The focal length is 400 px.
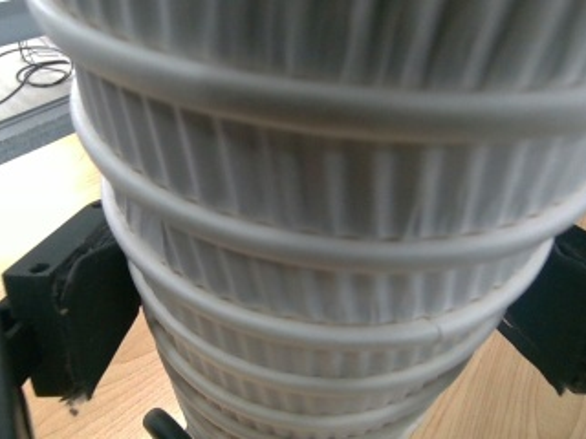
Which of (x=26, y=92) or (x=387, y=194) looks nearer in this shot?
(x=387, y=194)

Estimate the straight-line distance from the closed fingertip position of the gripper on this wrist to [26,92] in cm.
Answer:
216.9

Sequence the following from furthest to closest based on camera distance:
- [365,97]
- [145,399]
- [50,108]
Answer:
[50,108] > [145,399] > [365,97]

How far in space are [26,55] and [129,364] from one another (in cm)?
237.9

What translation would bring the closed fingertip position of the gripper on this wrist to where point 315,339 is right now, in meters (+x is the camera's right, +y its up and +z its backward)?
(-0.005, -0.013, 0.063)

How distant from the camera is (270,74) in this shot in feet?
0.107

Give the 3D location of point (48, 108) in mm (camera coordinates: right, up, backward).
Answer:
(-1075, 488, -1712)

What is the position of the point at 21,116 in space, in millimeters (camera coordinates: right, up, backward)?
(-1160, 442, -1656)

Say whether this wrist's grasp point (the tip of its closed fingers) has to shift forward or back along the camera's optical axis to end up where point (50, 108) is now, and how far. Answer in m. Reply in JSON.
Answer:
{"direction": "forward", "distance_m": 1.601}

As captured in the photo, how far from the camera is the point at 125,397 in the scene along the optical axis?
23.9 cm

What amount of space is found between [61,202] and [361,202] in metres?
0.386

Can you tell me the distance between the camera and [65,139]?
16.80 inches

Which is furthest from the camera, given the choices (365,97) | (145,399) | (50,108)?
(50,108)

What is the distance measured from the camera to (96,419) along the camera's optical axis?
0.751 ft

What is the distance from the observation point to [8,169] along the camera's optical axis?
1.267ft

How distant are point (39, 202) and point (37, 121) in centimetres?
159.0

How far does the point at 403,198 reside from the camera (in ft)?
0.125

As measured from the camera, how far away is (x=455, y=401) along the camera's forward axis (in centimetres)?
25.0

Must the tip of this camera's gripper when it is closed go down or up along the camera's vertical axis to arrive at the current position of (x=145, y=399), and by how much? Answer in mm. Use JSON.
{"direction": "down", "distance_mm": 108}

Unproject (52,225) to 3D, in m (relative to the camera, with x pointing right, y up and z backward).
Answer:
(-0.207, -0.005, -0.335)

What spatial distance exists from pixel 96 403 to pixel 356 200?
0.852 feet

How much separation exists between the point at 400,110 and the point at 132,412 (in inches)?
10.13

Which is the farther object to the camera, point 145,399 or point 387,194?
point 145,399

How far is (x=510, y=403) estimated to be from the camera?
0.250m

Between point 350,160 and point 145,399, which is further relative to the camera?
point 145,399

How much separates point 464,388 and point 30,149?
1723 millimetres

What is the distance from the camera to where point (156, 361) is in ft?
0.839
